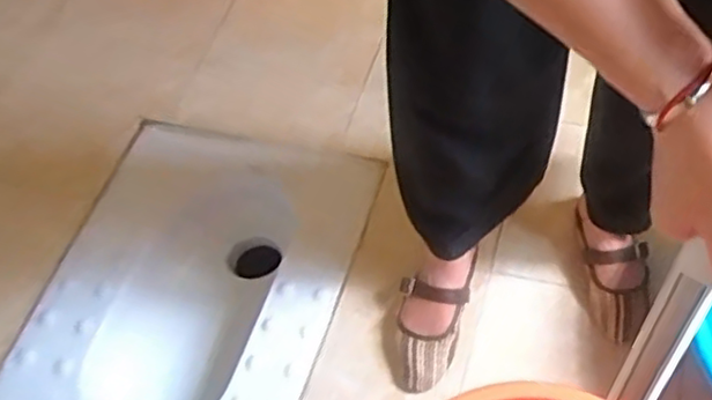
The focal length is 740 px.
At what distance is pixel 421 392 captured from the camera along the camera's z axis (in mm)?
1029

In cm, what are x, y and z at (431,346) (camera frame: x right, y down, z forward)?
(10.9, 20.1, 101.4)

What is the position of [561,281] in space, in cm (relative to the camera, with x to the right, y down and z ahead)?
(30.6, 12.1, 106.0)

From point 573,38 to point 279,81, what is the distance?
1.085m

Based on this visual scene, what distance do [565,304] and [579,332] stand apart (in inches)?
1.85

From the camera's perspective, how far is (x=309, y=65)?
138.2 cm

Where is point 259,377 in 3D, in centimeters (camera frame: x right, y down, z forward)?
(-12.3, 24.9, 108.7)

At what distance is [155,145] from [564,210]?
0.691 metres

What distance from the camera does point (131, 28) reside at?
150.6cm

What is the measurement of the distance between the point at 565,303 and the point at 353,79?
56.0 centimetres

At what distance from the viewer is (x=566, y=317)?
1.028 m

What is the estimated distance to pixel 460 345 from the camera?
3.429ft

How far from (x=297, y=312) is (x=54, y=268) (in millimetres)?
369

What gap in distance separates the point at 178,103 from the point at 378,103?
0.350 m

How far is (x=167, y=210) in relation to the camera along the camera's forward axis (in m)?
1.294

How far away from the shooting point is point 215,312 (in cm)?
129.2

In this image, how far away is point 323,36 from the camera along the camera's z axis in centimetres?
140.2

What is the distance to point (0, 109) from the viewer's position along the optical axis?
4.664 feet
